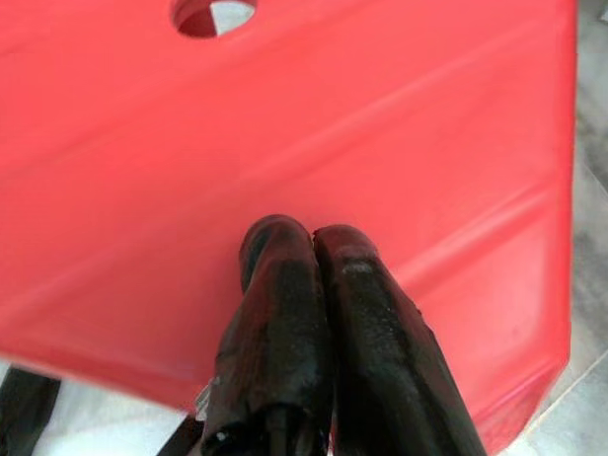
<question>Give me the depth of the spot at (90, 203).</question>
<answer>11.2 centimeters</answer>
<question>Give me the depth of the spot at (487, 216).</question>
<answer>11.6 centimeters</answer>
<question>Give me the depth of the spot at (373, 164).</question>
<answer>11.8 centimeters</answer>
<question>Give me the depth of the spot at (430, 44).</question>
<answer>13.0 centimeters</answer>
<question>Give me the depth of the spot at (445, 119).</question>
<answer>12.2 centimeters</answer>
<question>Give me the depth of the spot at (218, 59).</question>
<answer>12.6 centimeters</answer>
